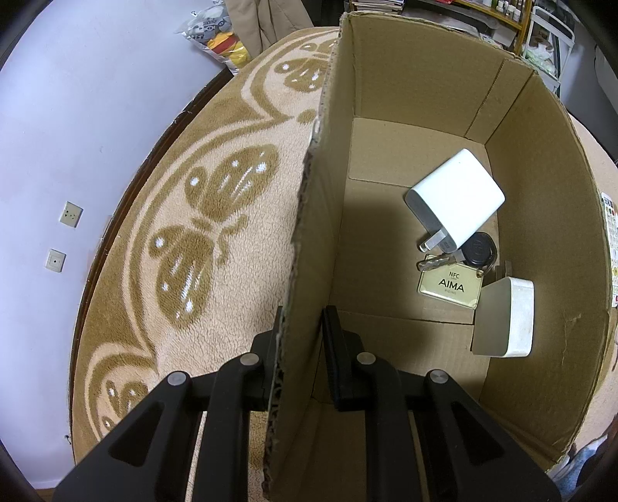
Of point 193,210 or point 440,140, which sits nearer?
point 440,140

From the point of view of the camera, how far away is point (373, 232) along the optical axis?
16.4 cm

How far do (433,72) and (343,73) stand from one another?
85 millimetres

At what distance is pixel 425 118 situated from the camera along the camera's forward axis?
16.6 centimetres

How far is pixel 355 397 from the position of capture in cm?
6.3

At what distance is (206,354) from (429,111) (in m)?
0.28

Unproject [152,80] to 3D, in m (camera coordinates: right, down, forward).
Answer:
(-0.626, -0.703, 0.624)

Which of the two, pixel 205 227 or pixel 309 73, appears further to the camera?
pixel 309 73

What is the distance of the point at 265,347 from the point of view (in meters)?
0.09

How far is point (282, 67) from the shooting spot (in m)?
0.27

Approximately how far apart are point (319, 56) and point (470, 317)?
0.37 meters

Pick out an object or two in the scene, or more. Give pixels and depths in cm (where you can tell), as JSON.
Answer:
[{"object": "yellowish tag marked AIMA", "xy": [450, 286], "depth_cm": 14.5}, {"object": "white rectangular case", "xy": [506, 319]}, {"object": "black key fob", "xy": [479, 249], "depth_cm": 14.1}, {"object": "cardboard box", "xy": [309, 239]}, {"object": "patterned rug", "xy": [216, 232], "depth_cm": 20.7}, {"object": "white charger", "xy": [456, 199], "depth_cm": 13.2}]

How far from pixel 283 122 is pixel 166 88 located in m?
0.93

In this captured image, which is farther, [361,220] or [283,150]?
[283,150]

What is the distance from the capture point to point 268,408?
0.206 ft

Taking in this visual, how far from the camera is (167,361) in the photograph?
0.18 m

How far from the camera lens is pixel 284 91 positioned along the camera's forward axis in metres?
0.25

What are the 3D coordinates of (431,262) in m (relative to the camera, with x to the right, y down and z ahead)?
(0.087, 0.007, 0.149)
